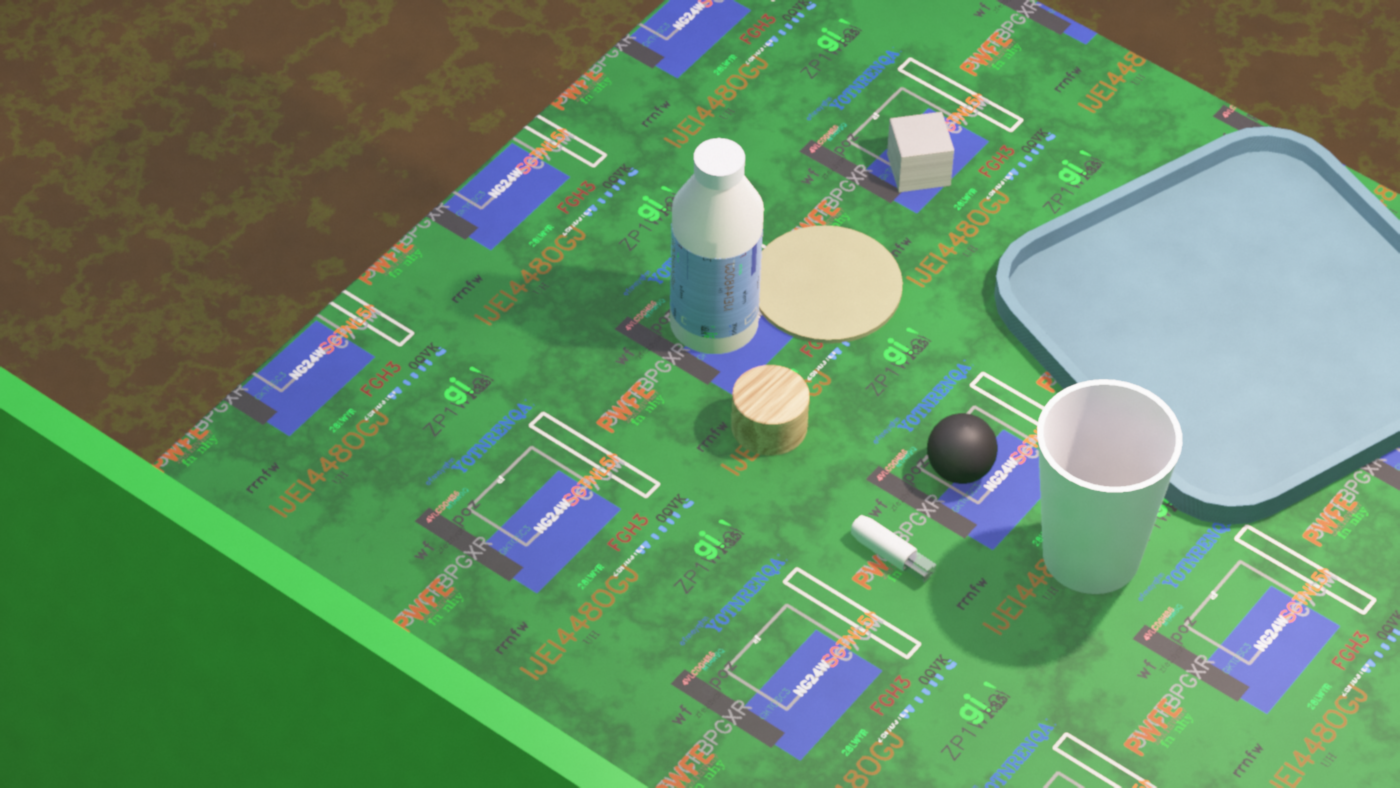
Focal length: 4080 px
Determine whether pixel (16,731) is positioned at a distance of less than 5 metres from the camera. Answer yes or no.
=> yes
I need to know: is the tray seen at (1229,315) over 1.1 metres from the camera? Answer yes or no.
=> yes
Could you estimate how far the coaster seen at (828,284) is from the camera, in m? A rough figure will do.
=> approximately 2.6 metres
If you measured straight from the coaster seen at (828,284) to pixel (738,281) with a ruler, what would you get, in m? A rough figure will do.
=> approximately 0.1 metres
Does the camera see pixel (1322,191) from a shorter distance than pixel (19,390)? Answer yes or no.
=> no
